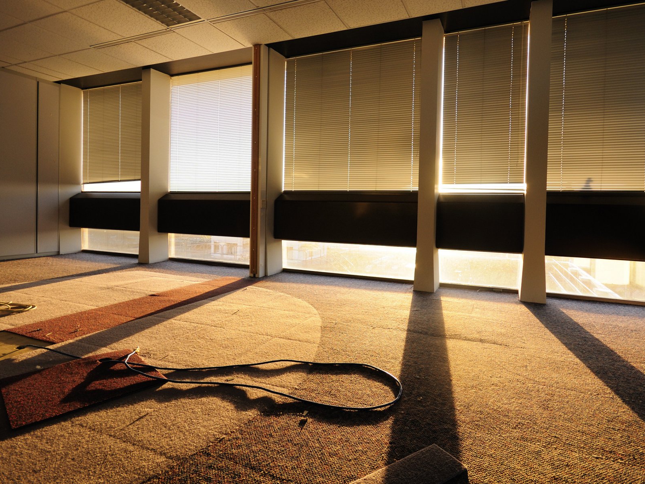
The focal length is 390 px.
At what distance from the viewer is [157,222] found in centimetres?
672

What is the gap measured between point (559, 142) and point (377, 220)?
7.31 feet

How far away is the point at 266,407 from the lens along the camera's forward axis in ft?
6.06

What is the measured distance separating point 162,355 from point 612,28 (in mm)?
5359

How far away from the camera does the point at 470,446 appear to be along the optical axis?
1.56 meters

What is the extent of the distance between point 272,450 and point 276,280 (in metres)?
3.85

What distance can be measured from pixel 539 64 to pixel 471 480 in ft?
14.3

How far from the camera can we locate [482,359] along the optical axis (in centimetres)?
253

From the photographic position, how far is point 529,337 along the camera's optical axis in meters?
3.02

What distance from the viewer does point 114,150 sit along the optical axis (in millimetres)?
7297

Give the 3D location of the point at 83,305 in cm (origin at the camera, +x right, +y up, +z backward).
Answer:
(-225, -60, -366)

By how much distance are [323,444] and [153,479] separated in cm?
62

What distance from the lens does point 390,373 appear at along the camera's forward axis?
2.25m

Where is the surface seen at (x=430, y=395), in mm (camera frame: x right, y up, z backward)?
(555, -790, -1999)

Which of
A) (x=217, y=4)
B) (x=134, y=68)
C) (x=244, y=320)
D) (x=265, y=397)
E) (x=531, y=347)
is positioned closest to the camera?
(x=265, y=397)

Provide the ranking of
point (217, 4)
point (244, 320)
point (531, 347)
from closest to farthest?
point (531, 347)
point (244, 320)
point (217, 4)

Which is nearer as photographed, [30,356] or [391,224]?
[30,356]

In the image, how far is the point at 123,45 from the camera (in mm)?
5217

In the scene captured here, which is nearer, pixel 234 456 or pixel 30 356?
pixel 234 456

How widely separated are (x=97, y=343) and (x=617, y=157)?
518 cm

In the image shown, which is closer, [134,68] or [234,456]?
[234,456]

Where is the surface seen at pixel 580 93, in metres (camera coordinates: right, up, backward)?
(2.83, 1.63, -4.28)

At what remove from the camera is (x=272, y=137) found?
18.4ft
